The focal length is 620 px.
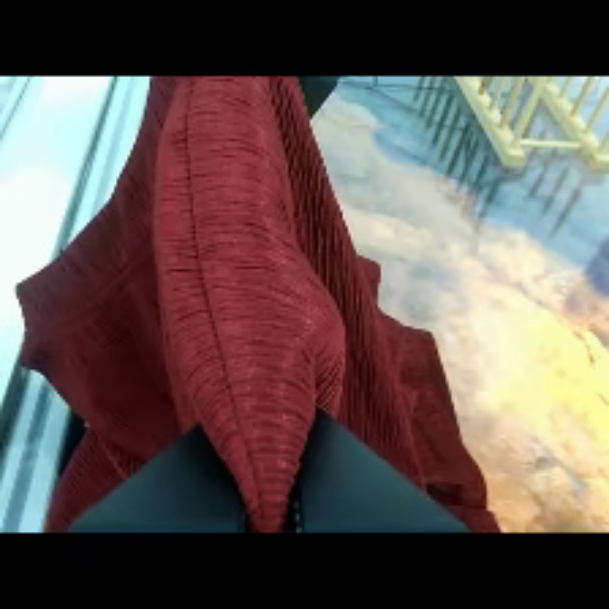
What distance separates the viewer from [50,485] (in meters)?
0.372

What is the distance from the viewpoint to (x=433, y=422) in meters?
0.441

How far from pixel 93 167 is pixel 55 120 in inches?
3.68

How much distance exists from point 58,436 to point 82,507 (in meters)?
0.074

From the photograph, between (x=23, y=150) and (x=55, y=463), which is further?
(x=23, y=150)

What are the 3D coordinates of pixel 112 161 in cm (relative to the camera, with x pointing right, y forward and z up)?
(-14.9, 61.6, 17.4)

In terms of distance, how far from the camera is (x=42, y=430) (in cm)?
39.8

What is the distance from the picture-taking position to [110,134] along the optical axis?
650 mm

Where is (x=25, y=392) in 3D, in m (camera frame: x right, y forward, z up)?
(-0.159, 0.417, -0.037)

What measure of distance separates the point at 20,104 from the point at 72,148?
10.2cm

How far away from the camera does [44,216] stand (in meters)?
0.541

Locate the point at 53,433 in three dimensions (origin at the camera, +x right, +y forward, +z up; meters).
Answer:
(-0.134, 0.397, -0.061)

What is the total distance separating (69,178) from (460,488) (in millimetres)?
435

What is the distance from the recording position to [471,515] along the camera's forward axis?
39.1 cm

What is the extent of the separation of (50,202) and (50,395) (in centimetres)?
21.5

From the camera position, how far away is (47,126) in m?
0.641

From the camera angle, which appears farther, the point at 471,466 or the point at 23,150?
the point at 23,150

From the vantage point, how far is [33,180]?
575mm

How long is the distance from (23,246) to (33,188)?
8.1cm

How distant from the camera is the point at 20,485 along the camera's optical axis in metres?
0.370
